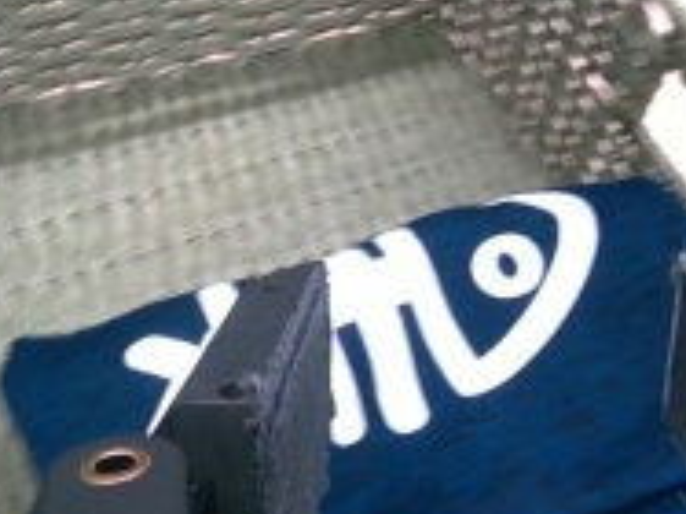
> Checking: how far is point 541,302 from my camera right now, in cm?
24.2 centimeters.
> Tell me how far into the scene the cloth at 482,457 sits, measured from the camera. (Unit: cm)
21.8 centimeters.
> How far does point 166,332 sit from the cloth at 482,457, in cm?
9.5 centimeters.
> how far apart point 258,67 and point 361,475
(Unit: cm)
22.2 centimeters.
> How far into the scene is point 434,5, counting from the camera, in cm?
38.6 centimeters.
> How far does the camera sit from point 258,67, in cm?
37.6 centimeters.
